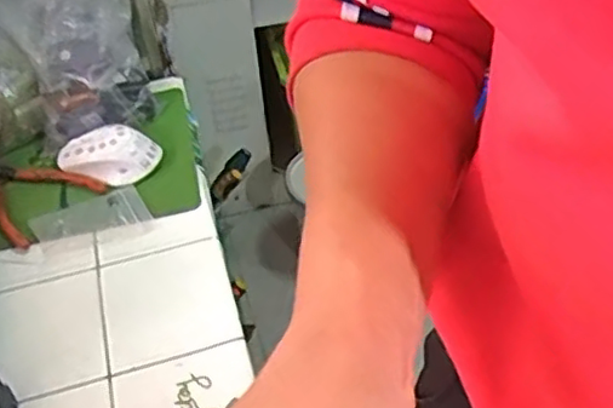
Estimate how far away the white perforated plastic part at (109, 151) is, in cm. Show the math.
Opposite edges: (68, 141), (155, 170)
Real size ≈ 8.8 cm
Size in pixels = √((155 - 68)² + (170 - 141)²) = 92 px
Focal length ≈ 730 px
Distance = focal length × real size / size in pixels = 730 × 8.8 / 92 = 69.8 cm
